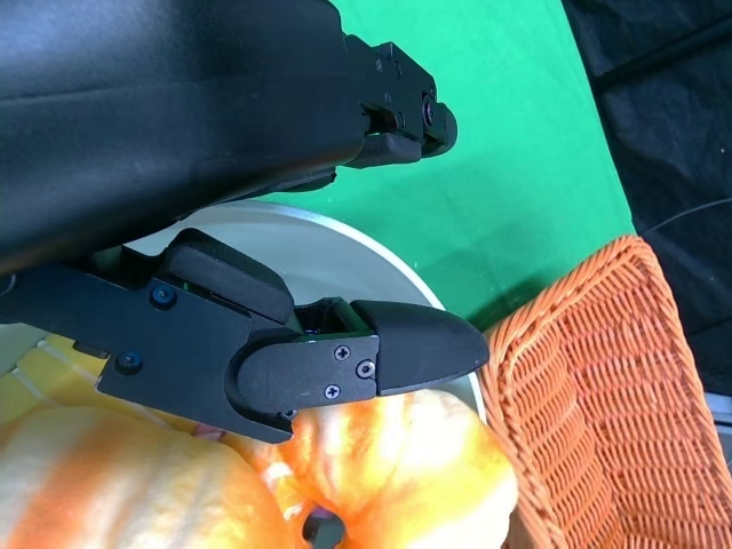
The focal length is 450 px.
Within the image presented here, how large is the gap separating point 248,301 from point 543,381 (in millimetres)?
292

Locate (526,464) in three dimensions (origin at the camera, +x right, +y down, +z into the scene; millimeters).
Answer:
(71, 88, 207)

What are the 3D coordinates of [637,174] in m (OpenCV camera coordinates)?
(0.458, -0.176, 0.768)

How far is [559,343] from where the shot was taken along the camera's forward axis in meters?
0.353

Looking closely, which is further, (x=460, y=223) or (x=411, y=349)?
(x=460, y=223)

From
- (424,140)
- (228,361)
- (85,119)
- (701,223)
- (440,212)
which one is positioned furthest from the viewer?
(701,223)

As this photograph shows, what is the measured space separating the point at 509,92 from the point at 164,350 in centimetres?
36.1

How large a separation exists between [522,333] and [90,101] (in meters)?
0.200

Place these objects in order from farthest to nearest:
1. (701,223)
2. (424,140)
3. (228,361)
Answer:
1. (701,223)
2. (424,140)
3. (228,361)

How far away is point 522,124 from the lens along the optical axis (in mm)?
373

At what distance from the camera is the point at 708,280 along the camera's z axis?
0.761 meters

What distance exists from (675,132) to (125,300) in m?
0.843

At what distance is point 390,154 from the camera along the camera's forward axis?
0.138 metres

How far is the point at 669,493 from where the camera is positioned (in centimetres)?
34.4

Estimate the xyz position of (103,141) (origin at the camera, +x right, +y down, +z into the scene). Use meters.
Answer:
(-0.038, -0.019, 0.062)

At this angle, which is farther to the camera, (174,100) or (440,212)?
(440,212)

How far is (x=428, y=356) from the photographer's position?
116 millimetres

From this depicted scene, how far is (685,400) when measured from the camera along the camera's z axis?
31.8cm

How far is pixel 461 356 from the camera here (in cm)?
12.2

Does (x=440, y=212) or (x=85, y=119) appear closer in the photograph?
(x=85, y=119)

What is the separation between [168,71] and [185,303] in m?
0.043

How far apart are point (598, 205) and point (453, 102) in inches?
7.40

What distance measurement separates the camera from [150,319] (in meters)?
0.087
